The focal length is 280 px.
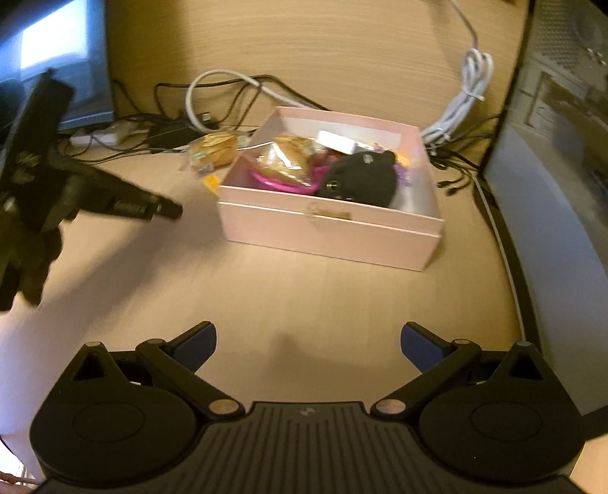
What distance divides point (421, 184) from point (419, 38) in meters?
0.225

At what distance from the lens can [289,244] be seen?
10.84 inches

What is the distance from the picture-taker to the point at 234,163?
26.0 cm

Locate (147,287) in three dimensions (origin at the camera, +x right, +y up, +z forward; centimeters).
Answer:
(-15.7, -3.0, 24.7)

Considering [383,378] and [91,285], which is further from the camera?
[91,285]

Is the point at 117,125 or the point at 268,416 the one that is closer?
the point at 268,416

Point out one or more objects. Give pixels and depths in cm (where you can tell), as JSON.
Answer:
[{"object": "wooden desk", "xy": [304, 296], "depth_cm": 25.0}, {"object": "bundled white cable", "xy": [467, 95]}, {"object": "white power strip", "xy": [102, 135], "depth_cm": 41.8}, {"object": "monitor", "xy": [562, 182]}, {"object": "lit screen", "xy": [57, 57]}]

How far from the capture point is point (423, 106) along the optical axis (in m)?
0.367

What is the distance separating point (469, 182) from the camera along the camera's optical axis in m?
0.377

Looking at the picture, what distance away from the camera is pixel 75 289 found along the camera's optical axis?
0.780ft

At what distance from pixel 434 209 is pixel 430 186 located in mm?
36

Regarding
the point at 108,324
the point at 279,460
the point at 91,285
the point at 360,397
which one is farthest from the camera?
the point at 91,285

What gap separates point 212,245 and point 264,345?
12.2 centimetres

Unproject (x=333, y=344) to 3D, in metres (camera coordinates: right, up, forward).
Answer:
(0.021, -0.071, 0.223)

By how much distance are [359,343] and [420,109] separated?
35.6cm

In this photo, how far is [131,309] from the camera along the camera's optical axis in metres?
0.230

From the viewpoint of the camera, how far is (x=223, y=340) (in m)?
0.220

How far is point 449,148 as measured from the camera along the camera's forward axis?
0.381 m
